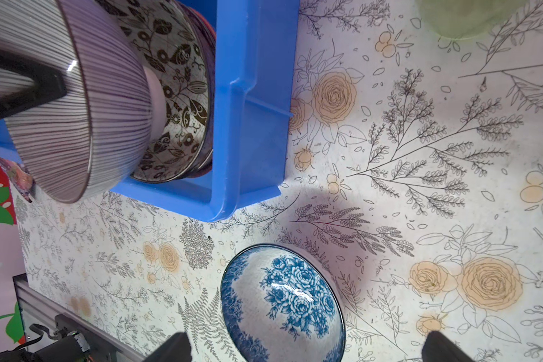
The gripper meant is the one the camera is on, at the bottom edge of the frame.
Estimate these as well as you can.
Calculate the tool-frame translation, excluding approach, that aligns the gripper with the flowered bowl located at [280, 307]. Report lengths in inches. Go 1.0 inches left and 4.2 inches down.
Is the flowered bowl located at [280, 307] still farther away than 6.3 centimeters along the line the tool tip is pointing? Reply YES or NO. YES
